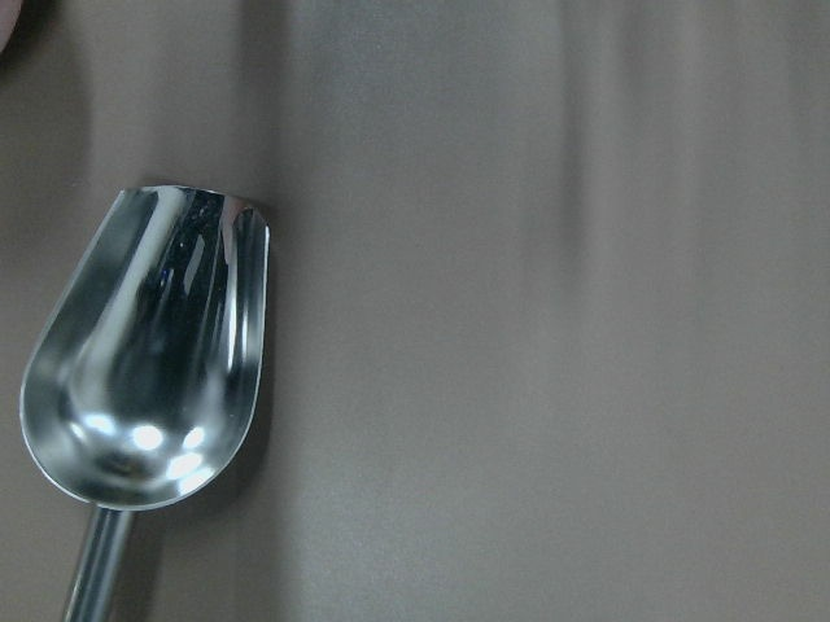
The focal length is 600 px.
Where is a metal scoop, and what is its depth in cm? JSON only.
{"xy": [144, 364], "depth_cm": 26.6}
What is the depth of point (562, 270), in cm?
30.9
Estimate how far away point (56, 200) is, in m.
0.29
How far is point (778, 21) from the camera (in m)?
0.31
